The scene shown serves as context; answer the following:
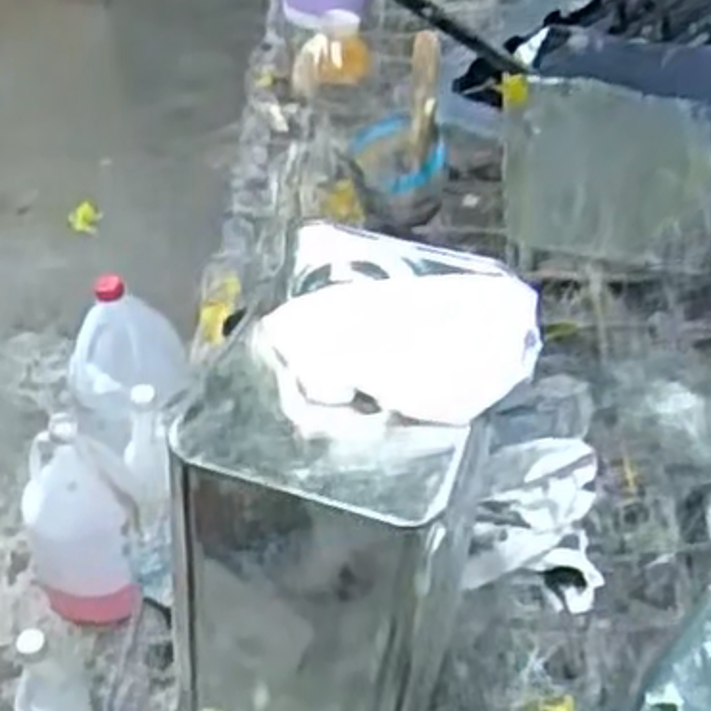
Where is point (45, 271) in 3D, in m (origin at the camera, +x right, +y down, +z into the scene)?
(-0.554, -0.150, 2.168)

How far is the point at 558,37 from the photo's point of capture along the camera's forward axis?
920 millimetres

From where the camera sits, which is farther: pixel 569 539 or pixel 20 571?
pixel 20 571

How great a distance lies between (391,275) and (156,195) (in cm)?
183.9

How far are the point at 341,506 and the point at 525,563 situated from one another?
28.5 centimetres

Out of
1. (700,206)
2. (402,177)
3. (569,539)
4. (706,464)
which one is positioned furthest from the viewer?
(402,177)

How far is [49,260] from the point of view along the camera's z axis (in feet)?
7.371

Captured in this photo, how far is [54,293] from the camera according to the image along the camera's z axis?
2077 millimetres

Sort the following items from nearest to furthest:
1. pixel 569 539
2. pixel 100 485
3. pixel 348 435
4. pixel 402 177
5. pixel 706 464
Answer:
pixel 348 435 → pixel 569 539 → pixel 706 464 → pixel 402 177 → pixel 100 485

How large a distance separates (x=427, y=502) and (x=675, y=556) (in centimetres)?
32.8

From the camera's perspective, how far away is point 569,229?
0.923m

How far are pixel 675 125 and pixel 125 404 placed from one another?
37.07 inches

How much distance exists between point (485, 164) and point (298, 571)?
1.835 ft

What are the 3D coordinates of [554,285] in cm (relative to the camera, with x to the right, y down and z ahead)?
(14.5, -5.1, 91.8)

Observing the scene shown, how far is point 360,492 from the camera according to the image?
1.438 feet

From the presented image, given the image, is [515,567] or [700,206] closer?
[515,567]

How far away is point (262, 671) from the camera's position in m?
0.614

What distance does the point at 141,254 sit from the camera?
2.244 m

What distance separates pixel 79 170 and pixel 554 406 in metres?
1.715

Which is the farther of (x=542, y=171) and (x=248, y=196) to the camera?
(x=248, y=196)

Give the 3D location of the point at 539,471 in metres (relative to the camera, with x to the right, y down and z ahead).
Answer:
(0.106, 0.068, 0.724)

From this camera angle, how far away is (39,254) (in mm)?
2271

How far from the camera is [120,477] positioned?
1.523m
